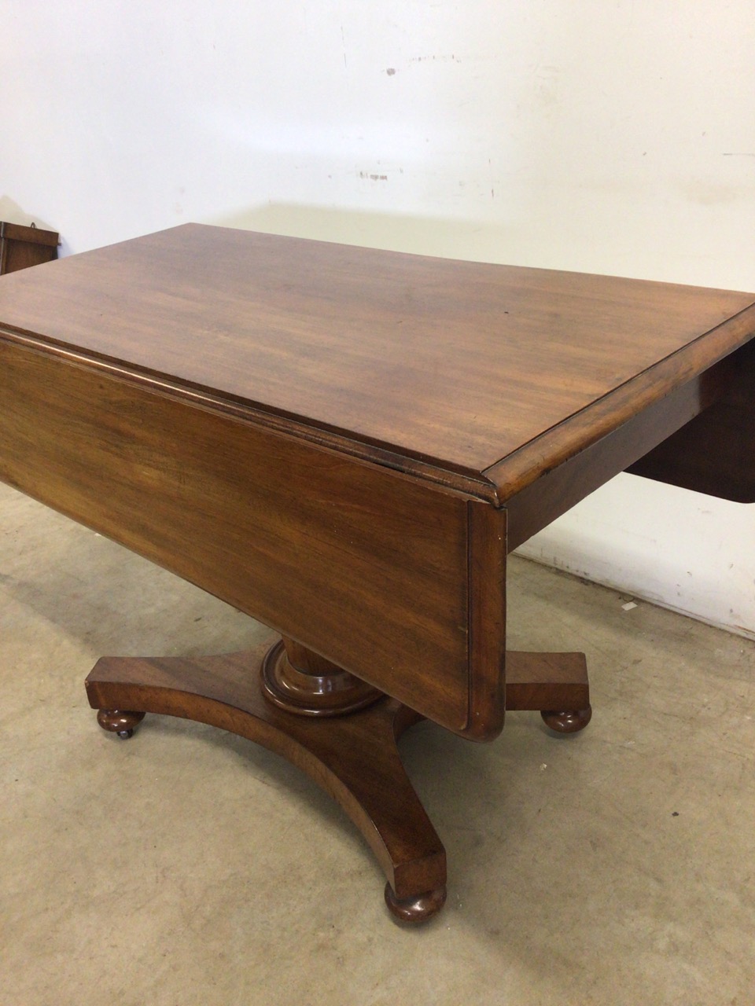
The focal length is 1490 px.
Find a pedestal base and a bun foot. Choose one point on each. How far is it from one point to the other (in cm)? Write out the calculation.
Pedestal base: pixel (333, 743), depth ≈ 230.8 cm
Bun foot: pixel (415, 905), depth ≈ 211.5 cm
Offset in the image plane ≈ 23.3 cm
Depth offset = 230.8 - 211.5 = 19.3 cm
Total distance = √(offset in the image plane² + depth offset²) = √(23.3² + 19.3²) = 30.3 cm
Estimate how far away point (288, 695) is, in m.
2.387
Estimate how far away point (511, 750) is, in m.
2.441
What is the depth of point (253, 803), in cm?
235.7
